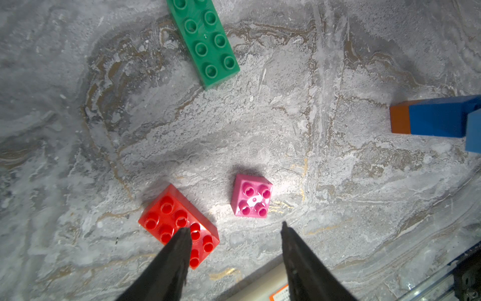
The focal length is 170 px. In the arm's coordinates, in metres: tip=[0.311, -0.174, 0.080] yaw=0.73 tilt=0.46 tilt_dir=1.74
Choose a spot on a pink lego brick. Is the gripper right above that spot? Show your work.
Pink lego brick: at (252, 188)
Where the gripper would land: (218, 191)
Gap right in the picture: about 0.026 m
Gap up in the picture: about 0.009 m
Picture right, in the arm's axes = (cos(yaw), sin(yaw)) = (cos(0.73), sin(0.73)) = (0.745, 0.667)
Picture up, in the arm's axes = (-sin(yaw), cos(yaw)) = (-0.667, 0.745)
Move = gap right * picture right + gap up * picture up = 0.026 * (0.745, 0.667) + 0.009 * (-0.667, 0.745) = (0.013, 0.024) m
Goal = tip + move = (0.311, -0.174) + (0.013, 0.024) = (0.324, -0.150) m
Distance to move = sqrt(0.013^2 + 0.024^2) = 0.027 m
Lined up (within 0.02 m)? 0.027 >= 0.02, so no
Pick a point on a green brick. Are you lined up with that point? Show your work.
Green brick: at (194, 14)
Where the gripper would land: (218, 191)
Gap right in the picture: about -0.020 m
Gap up in the picture: about 0.140 m
Picture right, in the arm's axes = (cos(yaw), sin(yaw)) = (cos(0.73), sin(0.73)) = (0.745, 0.667)
Picture up, in the arm's axes = (-sin(yaw), cos(yaw)) = (-0.667, 0.745)
Move = gap right * picture right + gap up * picture up = -0.020 * (0.745, 0.667) + 0.140 * (-0.667, 0.745) = (-0.108, 0.091) m
Goal = tip + move = (0.311, -0.174) + (-0.108, 0.091) = (0.203, -0.083) m
Distance to move = sqrt((-0.108)^2 + 0.091^2) = 0.141 m
Lined up (within 0.02 m)? 0.141 >= 0.02, so no
